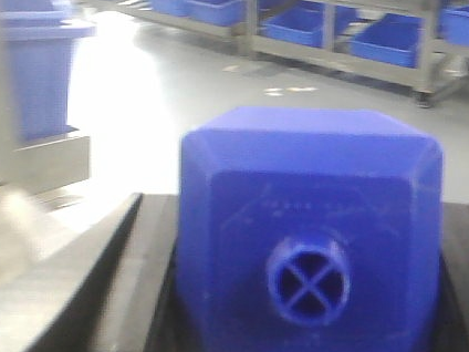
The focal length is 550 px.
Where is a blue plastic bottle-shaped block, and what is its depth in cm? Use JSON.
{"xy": [308, 247], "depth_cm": 8.6}
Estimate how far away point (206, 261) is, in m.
0.09
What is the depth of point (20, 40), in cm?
66.7
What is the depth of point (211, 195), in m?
0.09
